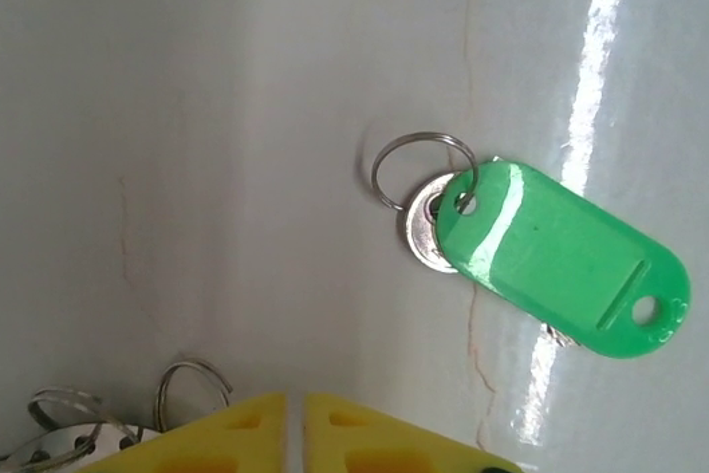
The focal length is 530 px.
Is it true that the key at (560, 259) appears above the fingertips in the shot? Yes
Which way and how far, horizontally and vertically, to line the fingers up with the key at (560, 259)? Right by 4.7 cm, then up by 2.6 cm
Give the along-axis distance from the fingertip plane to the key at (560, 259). 1.2 cm
